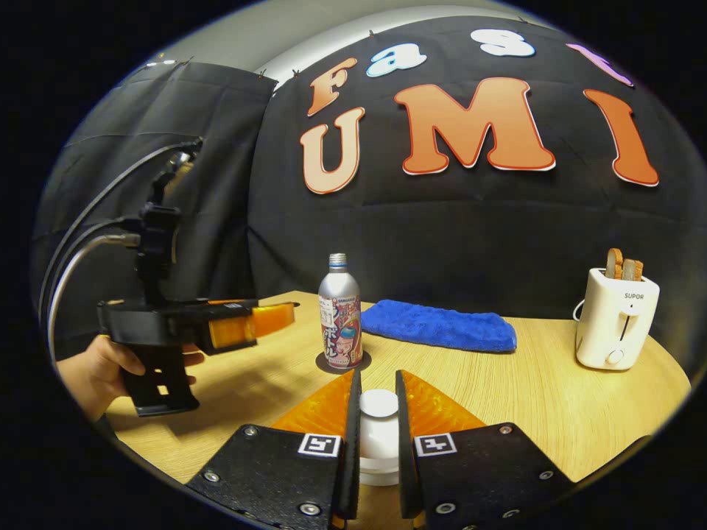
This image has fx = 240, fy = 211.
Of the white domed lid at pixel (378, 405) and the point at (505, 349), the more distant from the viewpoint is the point at (505, 349).
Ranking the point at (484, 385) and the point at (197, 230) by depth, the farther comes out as the point at (197, 230).
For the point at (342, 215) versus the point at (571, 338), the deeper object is the point at (342, 215).
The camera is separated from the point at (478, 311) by 0.480 m.
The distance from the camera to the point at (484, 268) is 0.452 m.
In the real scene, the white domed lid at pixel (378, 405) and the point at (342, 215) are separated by 0.612 m, point to point.
